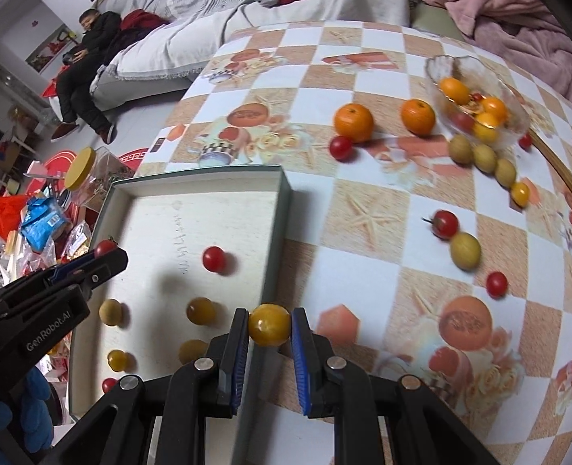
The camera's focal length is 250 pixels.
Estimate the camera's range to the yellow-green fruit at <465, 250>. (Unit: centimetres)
Around 14.0 centimetres.
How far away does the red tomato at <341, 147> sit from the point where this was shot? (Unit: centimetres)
The camera is 20.2 centimetres from the red tomato at <341, 147>.
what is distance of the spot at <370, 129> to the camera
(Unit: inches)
That's 7.8 inches.
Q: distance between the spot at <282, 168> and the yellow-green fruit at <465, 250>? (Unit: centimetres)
Straight line: 14.6 centimetres.
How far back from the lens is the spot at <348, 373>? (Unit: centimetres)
I'd say 6.7 centimetres.
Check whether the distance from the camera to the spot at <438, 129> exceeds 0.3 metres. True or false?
False.
